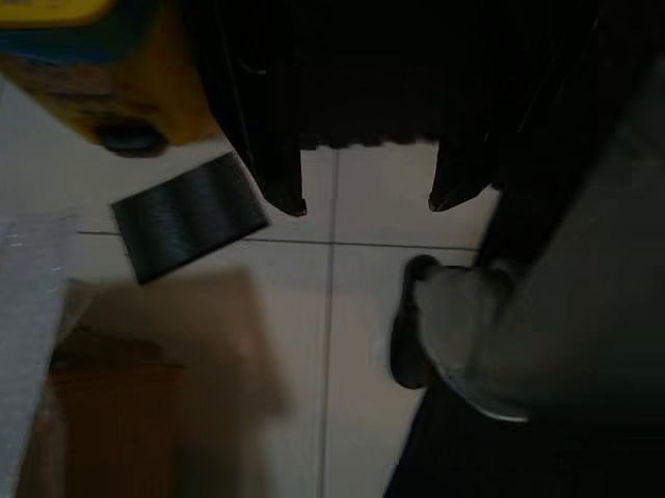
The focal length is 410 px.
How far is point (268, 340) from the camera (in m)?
0.576
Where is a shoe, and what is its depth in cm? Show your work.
Position in the image: (411, 368)
Endpoints: (412, 389), (416, 257)
Size in the image = √((416 − 412)² + (389 − 257)²) = 132 px
Actual size ≈ 18.5 cm
Depth = focal length × actual size / size in the image = 410 × 18.5 / 132 = 57.5 cm
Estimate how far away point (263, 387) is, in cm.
56.6
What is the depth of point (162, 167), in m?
0.615
